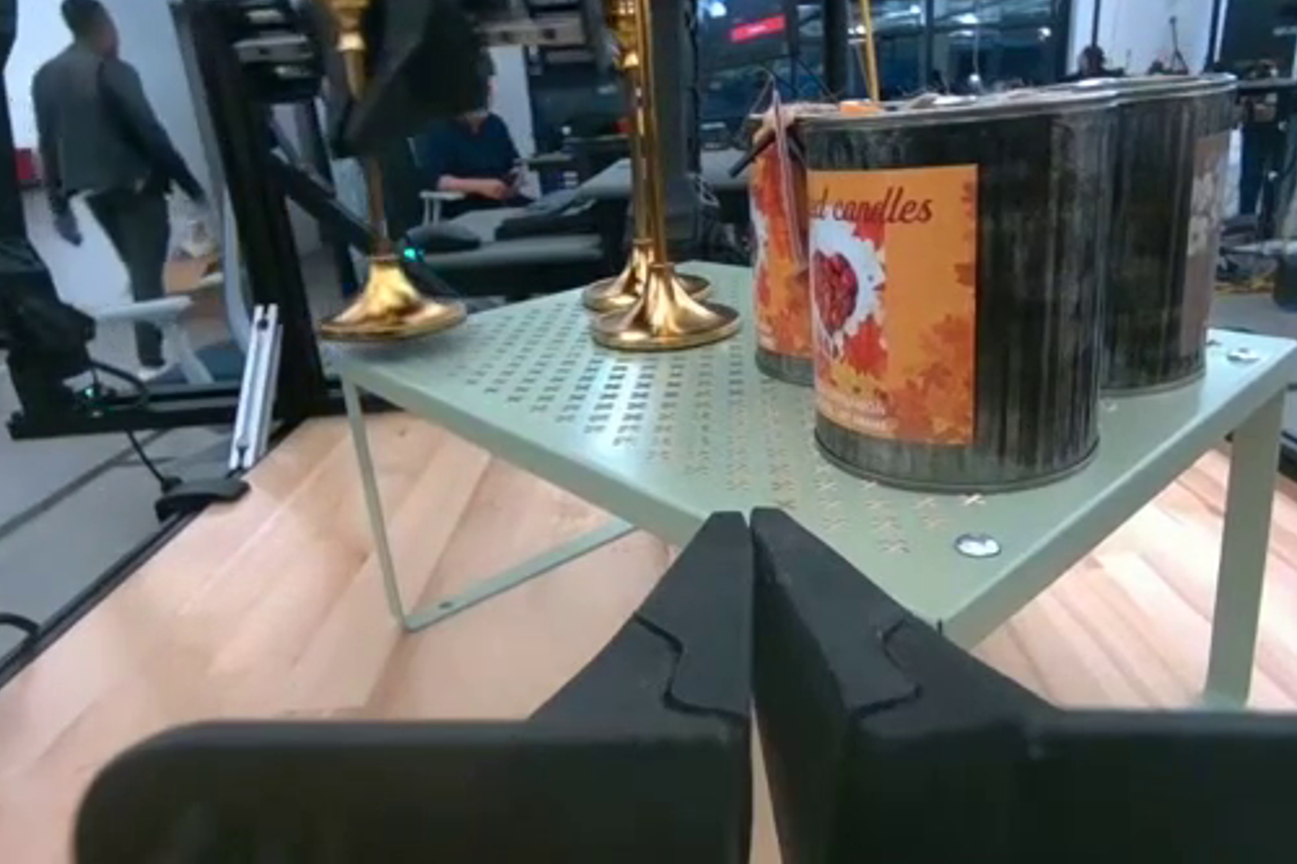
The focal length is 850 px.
Compute the real length of the orange label located at (896,227).
[a] 0.7 centimetres
[b] 5.8 centimetres
[c] 1.5 centimetres
[d] 2.9 centimetres
[b]
Tell me if the orange label located at (896,227) would slide into a 7.1 centimetres opening without touching the sides.
[a] Yes
[b] No
[a]
